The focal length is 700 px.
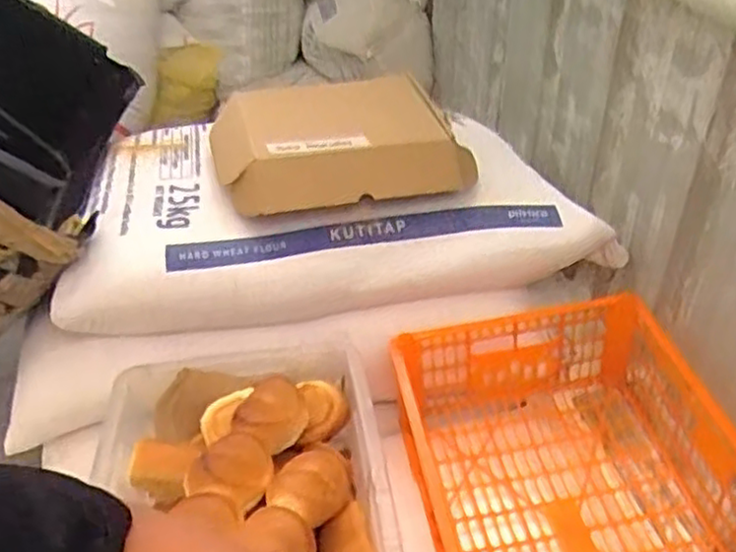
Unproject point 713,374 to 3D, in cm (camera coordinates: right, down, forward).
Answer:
(40.4, 11.5, 81.4)

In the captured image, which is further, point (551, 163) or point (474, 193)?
point (551, 163)

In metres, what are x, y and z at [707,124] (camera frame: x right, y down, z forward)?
(0.369, -0.164, 0.758)

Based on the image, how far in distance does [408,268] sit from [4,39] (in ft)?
2.181

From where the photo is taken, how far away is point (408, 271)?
35.47 inches

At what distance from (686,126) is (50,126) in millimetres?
936

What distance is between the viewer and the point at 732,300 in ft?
2.482

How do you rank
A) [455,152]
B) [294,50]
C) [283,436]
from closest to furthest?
1. [283,436]
2. [455,152]
3. [294,50]

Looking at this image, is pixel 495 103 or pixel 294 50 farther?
pixel 294 50

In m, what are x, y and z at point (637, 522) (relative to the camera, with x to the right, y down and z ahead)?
(0.302, 0.276, 0.782)

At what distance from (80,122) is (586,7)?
792 millimetres

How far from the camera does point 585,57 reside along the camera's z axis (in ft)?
3.213

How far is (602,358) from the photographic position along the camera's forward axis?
0.924 meters

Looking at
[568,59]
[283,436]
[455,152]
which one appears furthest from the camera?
[568,59]

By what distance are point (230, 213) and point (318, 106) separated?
0.235 meters

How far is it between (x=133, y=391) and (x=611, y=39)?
756mm

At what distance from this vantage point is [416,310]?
937 millimetres

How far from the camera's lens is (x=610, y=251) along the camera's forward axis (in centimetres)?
96.1

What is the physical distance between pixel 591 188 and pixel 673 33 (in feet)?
1.015

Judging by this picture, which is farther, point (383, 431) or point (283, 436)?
point (383, 431)

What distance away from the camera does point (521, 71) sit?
48.08 inches

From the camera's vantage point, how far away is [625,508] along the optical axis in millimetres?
794

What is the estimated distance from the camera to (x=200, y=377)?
0.833 metres
